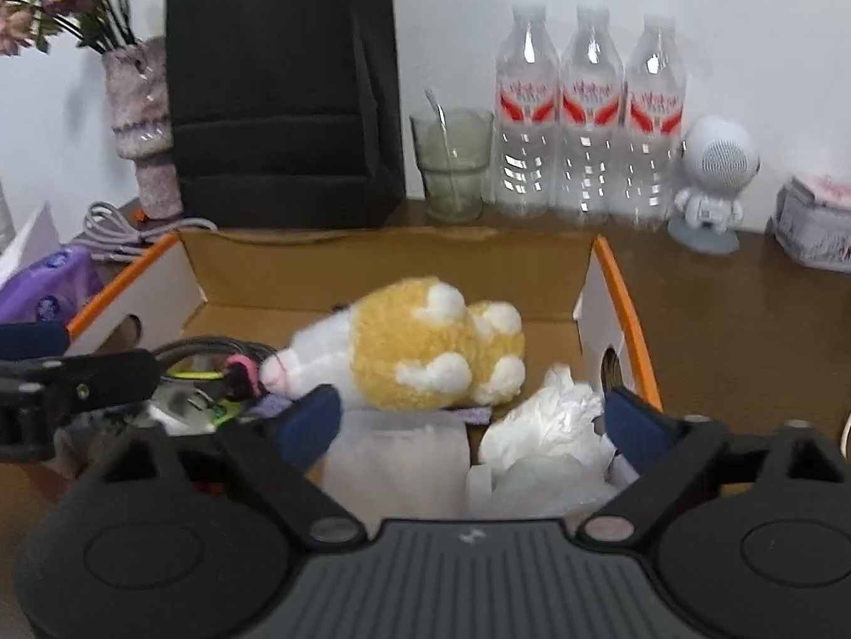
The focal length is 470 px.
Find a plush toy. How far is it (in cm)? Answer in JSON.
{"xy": [410, 345], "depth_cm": 19.4}
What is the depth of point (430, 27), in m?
0.454
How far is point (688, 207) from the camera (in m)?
0.455
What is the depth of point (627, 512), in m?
0.060
